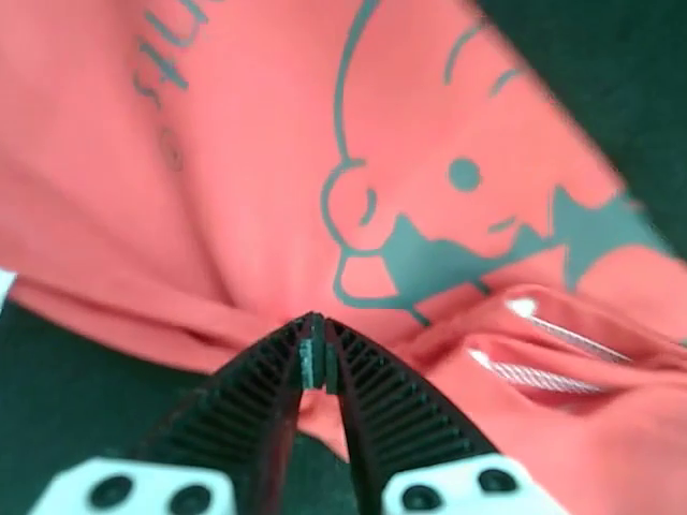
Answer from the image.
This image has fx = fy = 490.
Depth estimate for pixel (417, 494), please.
3.0 inches
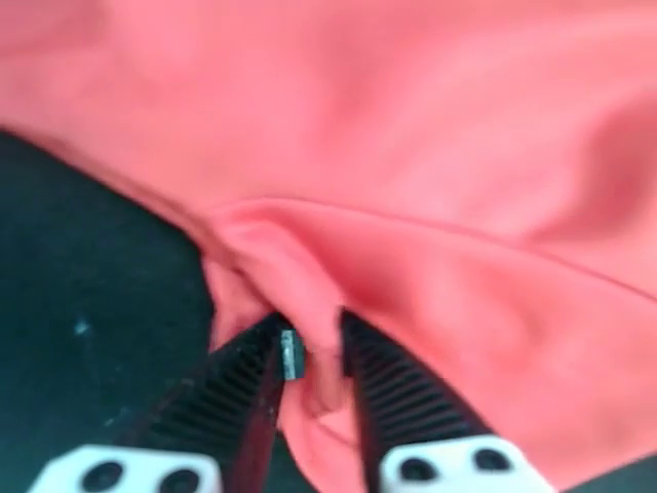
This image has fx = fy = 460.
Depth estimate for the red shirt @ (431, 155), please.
5.0 inches
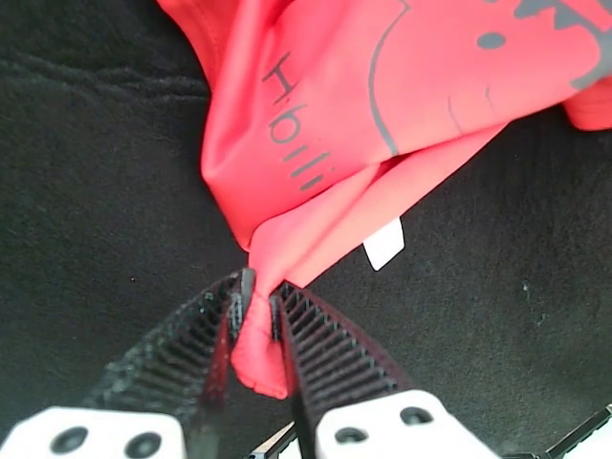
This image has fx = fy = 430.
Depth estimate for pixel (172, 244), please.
9.0 inches
